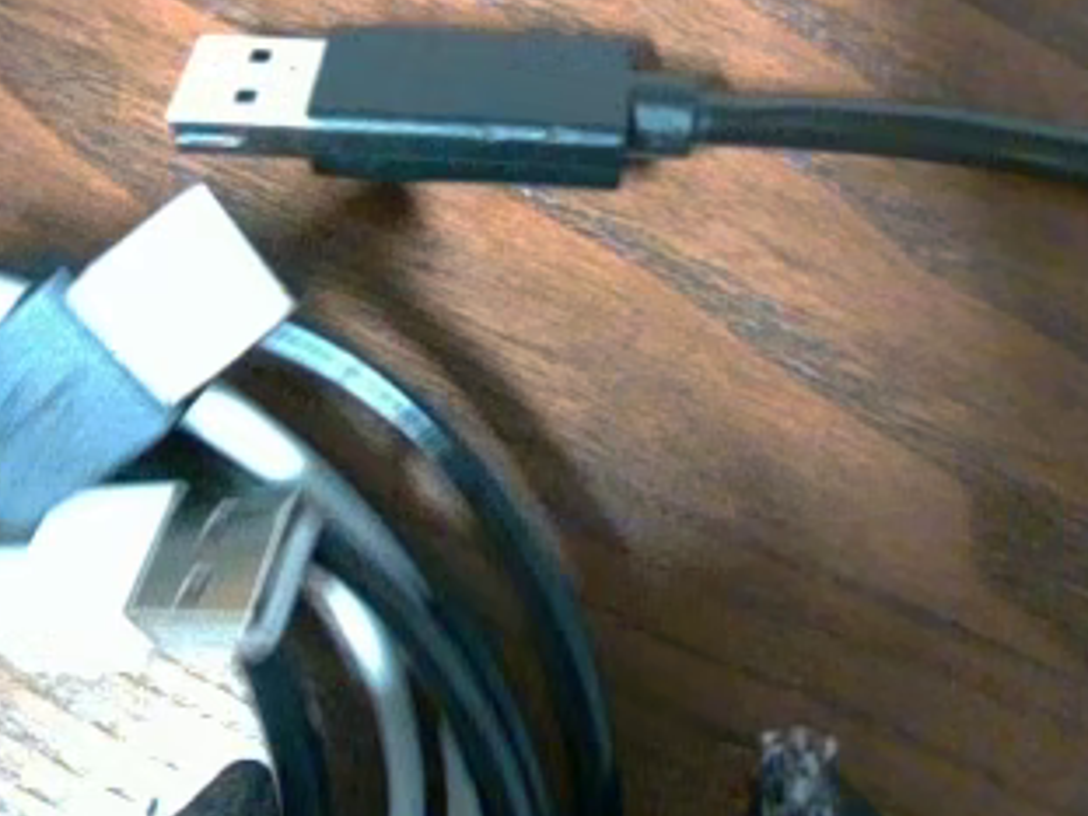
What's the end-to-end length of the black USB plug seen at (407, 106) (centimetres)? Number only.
4.5
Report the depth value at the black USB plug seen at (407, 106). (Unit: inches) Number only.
3.8
